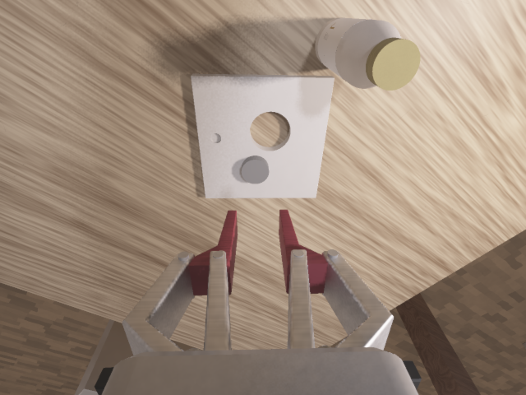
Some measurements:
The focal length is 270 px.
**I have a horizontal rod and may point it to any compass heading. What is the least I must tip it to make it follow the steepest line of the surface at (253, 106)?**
~0 degrees

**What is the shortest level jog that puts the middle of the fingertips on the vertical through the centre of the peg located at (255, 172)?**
~3 in

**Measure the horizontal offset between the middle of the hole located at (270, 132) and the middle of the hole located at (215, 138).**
~3 in

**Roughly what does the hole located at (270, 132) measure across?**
~2 in

